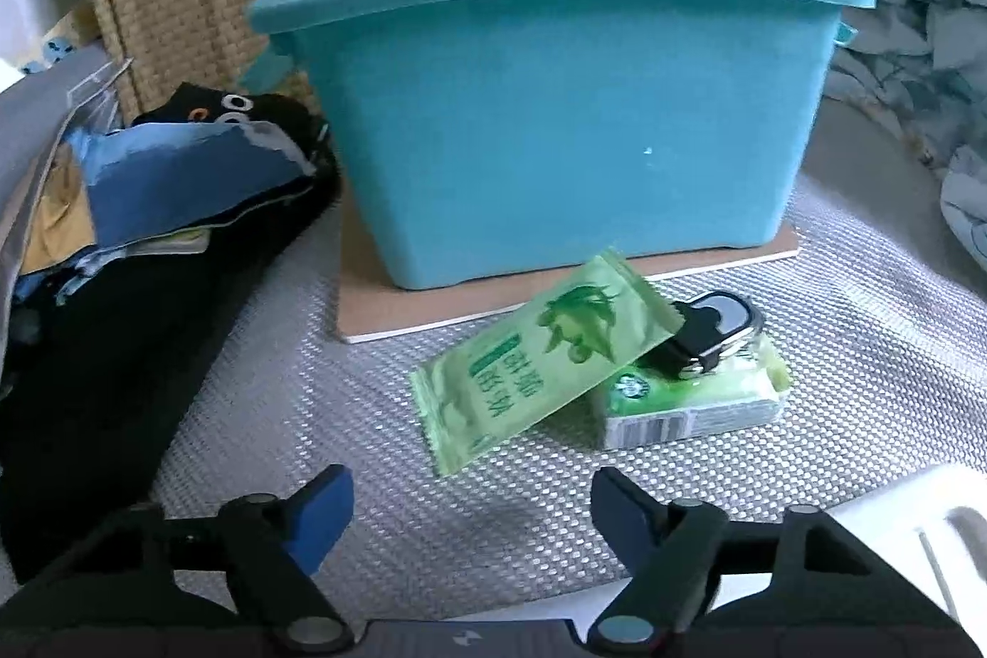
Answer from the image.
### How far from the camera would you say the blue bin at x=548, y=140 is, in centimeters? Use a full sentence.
The blue bin at x=548, y=140 is at a depth of 19.8 centimeters.

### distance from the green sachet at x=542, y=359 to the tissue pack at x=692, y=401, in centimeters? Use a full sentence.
The direct distance between the green sachet at x=542, y=359 and the tissue pack at x=692, y=401 works out to 5.7 centimeters.

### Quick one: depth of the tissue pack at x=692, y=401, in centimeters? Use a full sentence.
From the viewpoint of this photo, the tissue pack at x=692, y=401 is 17.3 centimeters away.

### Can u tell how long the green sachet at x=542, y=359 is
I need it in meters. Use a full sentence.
Judging from the image, the green sachet at x=542, y=359 is about 0.103 meters long.

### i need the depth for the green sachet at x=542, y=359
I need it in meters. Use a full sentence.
From the lens, the green sachet at x=542, y=359 is about 0.197 meters away.

